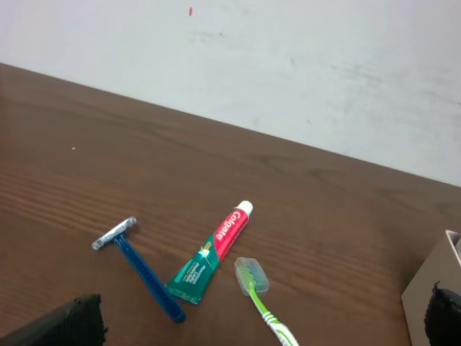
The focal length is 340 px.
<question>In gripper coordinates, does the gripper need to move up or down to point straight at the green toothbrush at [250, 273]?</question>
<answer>down</answer>
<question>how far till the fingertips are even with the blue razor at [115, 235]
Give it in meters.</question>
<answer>0.202</answer>
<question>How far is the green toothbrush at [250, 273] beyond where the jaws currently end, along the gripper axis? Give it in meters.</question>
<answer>0.181</answer>
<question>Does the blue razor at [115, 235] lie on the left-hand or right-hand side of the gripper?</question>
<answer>left</answer>
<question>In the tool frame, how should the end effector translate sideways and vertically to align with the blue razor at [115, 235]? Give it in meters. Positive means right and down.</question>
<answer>-0.138, 0.112</answer>
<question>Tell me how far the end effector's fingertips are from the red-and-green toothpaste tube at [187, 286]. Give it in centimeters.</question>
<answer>21.2</answer>
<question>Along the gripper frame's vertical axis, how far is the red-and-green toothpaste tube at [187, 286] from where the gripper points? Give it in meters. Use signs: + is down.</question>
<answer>0.132</answer>
